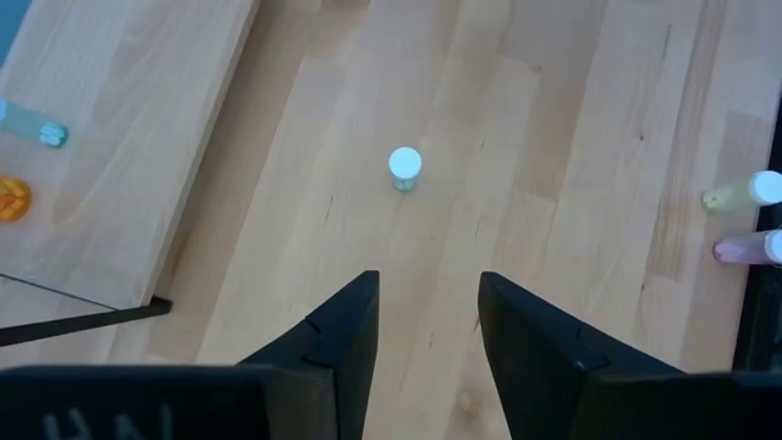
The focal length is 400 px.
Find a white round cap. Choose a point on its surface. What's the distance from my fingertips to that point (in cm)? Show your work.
Where the fingertips would meet: pixel (431, 293), depth: about 11.0 cm
White round cap: pixel (406, 158), depth: about 32.4 cm
Forward = object depth - fingertip depth = 32.4 - 11.0 = 21.4 cm
Right of the fingertips: about 0.0 cm
Down from the fingertips: about -7.3 cm
Straight-line distance = sqrt(forward^2 + right^2 + down^2) = sqrt(21.4^2 + 0.0^2 + (-7.3)^2) = 22.6 cm
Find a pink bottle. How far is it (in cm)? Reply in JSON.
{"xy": [755, 248], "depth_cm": 33.0}
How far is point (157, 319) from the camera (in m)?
0.369
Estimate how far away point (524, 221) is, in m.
0.377
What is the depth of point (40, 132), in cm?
33.4
